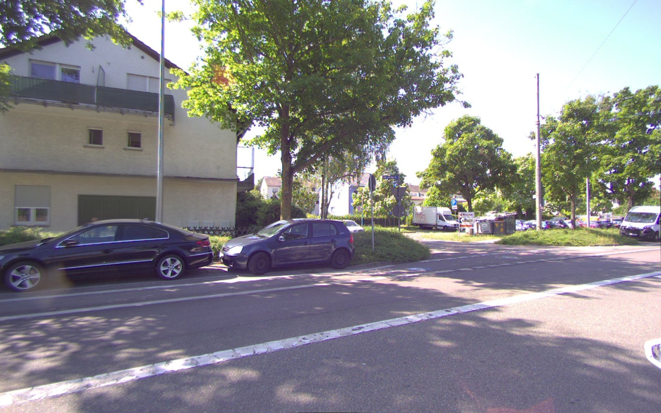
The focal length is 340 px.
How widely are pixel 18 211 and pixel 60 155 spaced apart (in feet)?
9.76

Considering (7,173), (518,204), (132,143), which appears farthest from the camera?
(518,204)

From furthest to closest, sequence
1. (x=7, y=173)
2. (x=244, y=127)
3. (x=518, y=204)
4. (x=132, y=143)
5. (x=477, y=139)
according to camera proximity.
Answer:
(x=518, y=204) > (x=477, y=139) > (x=132, y=143) > (x=7, y=173) > (x=244, y=127)

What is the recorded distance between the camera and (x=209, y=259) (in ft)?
29.5

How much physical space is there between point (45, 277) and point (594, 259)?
15433 mm

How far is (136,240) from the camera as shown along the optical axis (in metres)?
7.98

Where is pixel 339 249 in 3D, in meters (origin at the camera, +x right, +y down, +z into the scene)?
(0.20, 1.20, 10.56)

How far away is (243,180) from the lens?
19.7 meters

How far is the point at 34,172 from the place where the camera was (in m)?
14.9

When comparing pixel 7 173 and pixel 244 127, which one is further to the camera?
pixel 7 173

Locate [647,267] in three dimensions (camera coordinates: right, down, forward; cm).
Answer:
(882, 158, 951)

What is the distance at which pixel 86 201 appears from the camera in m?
15.9

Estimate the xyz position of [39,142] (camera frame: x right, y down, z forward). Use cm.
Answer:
(-1317, -285, 1519)

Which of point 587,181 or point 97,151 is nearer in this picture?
point 97,151

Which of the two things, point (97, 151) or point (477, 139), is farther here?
point (477, 139)

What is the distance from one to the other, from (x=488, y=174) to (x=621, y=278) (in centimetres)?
2346

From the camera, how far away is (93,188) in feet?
52.5

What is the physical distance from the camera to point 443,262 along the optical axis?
36.7 feet

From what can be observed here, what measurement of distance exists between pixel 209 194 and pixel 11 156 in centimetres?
828

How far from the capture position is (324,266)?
10452mm

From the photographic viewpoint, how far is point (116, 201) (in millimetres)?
16243

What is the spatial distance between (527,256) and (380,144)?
40.1 feet

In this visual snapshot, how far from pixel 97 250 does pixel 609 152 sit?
3681cm
